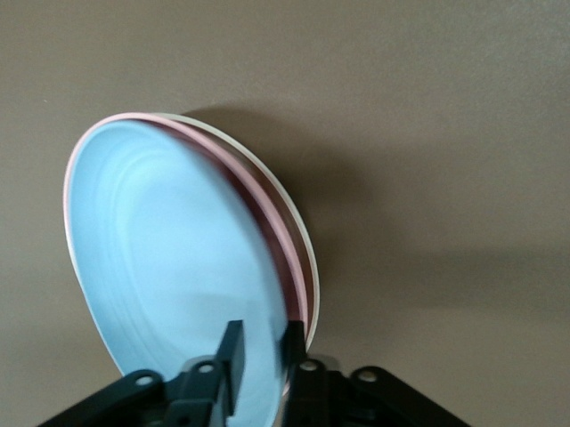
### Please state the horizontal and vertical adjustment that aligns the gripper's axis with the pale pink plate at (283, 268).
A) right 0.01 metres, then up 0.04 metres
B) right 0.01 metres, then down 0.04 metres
A) right 0.01 metres, then up 0.04 metres

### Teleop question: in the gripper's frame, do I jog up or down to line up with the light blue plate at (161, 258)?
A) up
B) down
A) up

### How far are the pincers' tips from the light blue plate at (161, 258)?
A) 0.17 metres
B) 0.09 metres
B) 0.09 metres

